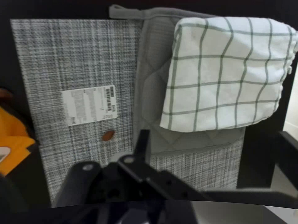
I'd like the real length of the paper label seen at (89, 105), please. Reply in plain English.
The longest side of the paper label seen at (89, 105) is approximately 0.060 m.
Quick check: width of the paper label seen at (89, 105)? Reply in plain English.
A gripper closing on the paper label seen at (89, 105) needs an opening of about 0.043 m.
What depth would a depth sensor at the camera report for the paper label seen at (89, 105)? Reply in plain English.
In camera coordinates, the paper label seen at (89, 105) has a depth of 0.272 m.
